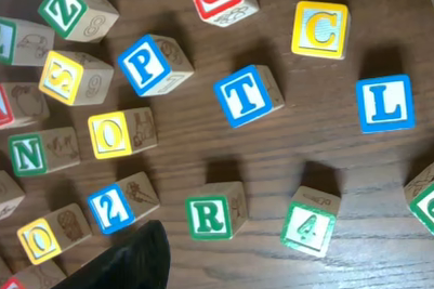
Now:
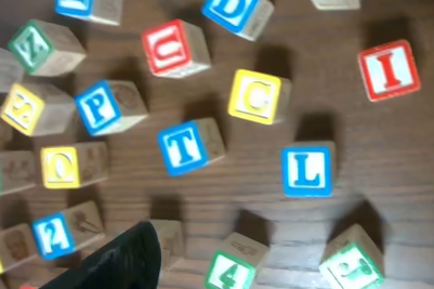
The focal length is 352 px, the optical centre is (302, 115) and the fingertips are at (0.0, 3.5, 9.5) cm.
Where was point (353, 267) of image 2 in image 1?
out of view
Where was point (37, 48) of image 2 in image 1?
[69, 9]
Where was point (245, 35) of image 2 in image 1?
out of view
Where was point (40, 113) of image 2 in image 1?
[80, 79]
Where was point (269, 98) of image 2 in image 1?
[336, 29]
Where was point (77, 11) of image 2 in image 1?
out of view
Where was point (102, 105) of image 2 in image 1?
[148, 61]
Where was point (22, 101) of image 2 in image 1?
[59, 68]
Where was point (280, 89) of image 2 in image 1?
[347, 18]
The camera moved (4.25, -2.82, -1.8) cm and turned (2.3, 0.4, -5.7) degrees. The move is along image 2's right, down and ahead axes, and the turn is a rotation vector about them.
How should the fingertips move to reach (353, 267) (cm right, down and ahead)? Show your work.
Match in image 1: out of view, so can't triangulate
Depth ≈ 21.2 cm
Right of the camera = (x − centre x) × depth ÷ focal length = (353 − 302) × 21.2 ÷ 352 = 3.1 cm
Down from the camera = (y − centre y) × depth ÷ focal length = (267 − 115) × 21.2 ÷ 352 = 9.2 cm
From the fingertips = (right, down, depth) − fingertips = (3.1, 9.2, 21.2) − (0.0, 3.5, 9.5) = (3.1, 5.7, 11.7) cm
Would the fingertips close on that exact spot? no
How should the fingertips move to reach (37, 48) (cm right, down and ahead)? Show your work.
Match in image 1: (69, 9)
Lens distortion: small
Without the rotation = (69, 9) rotated by (-2.3, -0.4, 5.7) degrees = (79, 1)
Disparity in y = 1 − 48 = -47 px
Pixels from centre = 1 − 115 = -114 px
Depth = (focal length × move down − pixels from centre × move ahead) ÷ disparity = (352 × (-2.82) − (-114) × (-1.8)) ÷ (-47) = (-992.64 − 205.2) ÷ (-47) = -1197.84 ÷ (-47) = 25.5 cm
Right of the camera ≈ -19.5 cm
Down from the camera ≈ -4.9 cm
From the fingertips = (right, down, depth) − fingertips = (-19.5, -4.9, 25.5) − (0.0, 3.5, 9.5) = (-19.5, -8.4, 16.0) cm
Would the fingertips close on that exact spot? no
